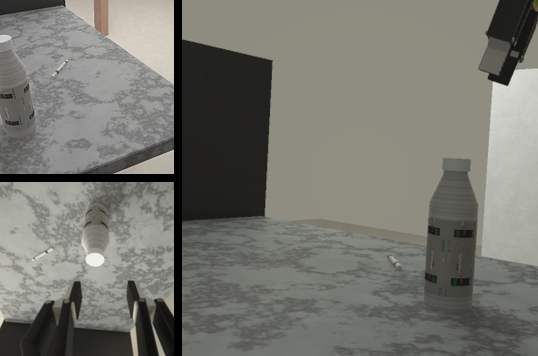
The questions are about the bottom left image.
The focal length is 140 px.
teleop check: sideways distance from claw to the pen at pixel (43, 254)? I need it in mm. left 176
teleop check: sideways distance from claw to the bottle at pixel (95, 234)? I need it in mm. left 13
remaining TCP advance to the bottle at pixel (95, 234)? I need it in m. 0.121
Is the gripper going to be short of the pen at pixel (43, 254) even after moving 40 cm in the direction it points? No.
